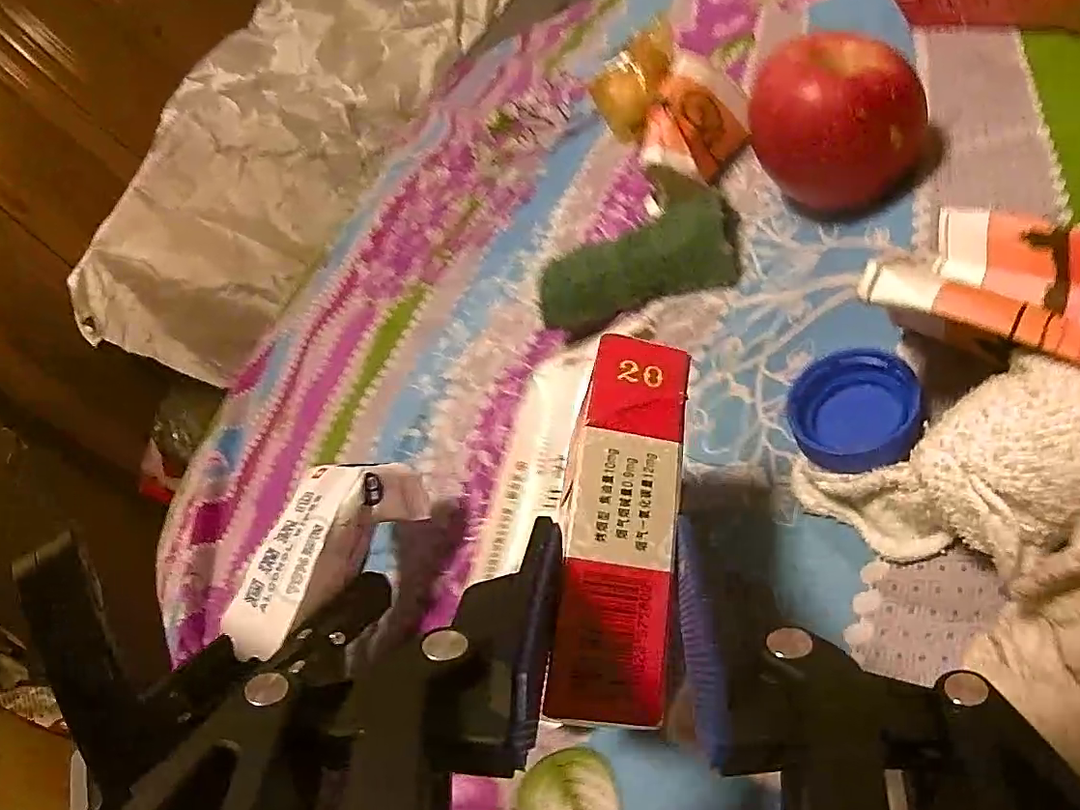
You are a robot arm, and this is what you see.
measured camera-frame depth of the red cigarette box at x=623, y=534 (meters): 0.118
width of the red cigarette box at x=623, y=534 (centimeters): 2.3
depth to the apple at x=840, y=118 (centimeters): 18.5
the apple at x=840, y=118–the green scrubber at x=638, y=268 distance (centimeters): 10.4
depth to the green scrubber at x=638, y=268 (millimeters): 246
